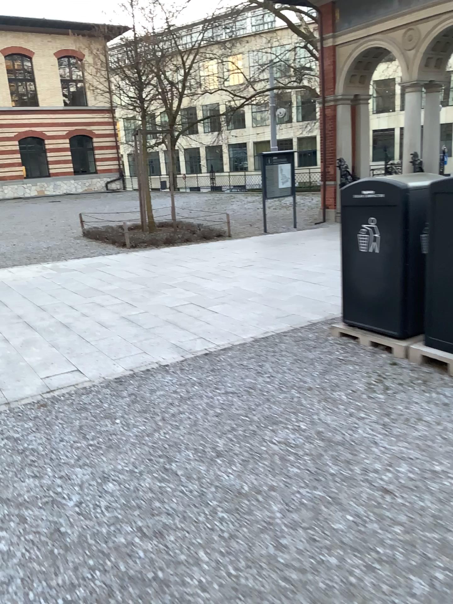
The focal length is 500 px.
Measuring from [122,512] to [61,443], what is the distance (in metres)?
0.80

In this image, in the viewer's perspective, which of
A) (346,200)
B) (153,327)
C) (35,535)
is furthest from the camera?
(153,327)

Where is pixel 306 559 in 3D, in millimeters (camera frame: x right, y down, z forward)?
(324, 1051, 1991)

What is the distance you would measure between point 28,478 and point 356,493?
5.45 ft

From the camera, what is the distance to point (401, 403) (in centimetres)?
322

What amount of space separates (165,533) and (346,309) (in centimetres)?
284

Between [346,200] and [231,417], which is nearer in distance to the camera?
[231,417]

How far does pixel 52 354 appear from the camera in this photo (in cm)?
441

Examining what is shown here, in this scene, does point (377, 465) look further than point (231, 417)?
No

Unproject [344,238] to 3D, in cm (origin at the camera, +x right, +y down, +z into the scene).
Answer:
(103, -49, 431)

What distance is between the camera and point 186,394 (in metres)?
3.53

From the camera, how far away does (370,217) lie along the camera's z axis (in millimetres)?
3988

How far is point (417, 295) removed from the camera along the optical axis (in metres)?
4.00

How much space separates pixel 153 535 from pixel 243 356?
7.10ft

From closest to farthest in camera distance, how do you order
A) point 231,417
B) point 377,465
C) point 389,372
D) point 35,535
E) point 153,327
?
point 35,535
point 377,465
point 231,417
point 389,372
point 153,327

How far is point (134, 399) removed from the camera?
350 cm

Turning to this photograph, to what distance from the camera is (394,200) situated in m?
3.80

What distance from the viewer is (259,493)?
94.6 inches

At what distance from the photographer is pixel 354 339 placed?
174 inches

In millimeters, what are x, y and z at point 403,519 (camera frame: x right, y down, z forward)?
(780, 980, 2189)

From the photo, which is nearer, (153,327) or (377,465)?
(377,465)

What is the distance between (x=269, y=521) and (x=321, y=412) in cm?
105

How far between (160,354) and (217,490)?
2.00 metres
